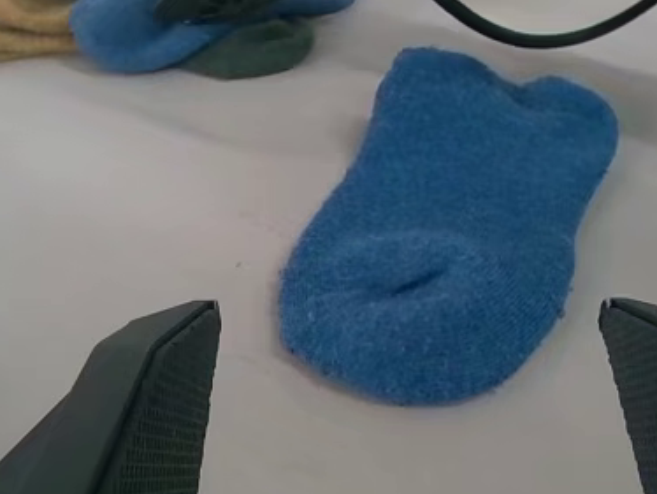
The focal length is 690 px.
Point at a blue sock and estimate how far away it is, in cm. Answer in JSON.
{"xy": [425, 283], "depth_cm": 18.1}
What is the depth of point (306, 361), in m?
0.17
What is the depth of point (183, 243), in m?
0.21
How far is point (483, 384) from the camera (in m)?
0.17
